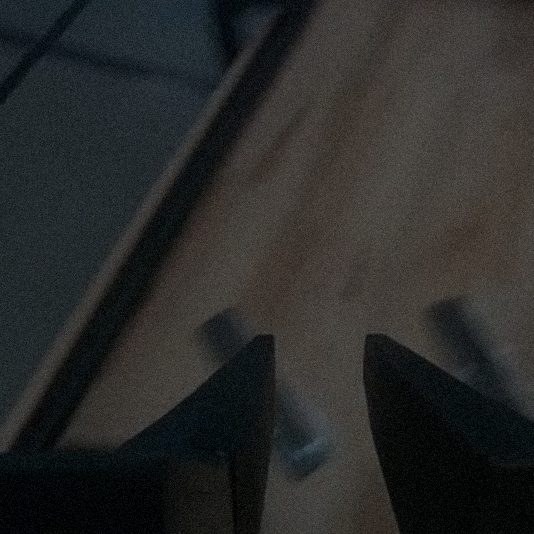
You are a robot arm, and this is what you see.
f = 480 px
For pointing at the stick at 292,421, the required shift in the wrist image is down.
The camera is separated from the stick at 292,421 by 12.6 inches.
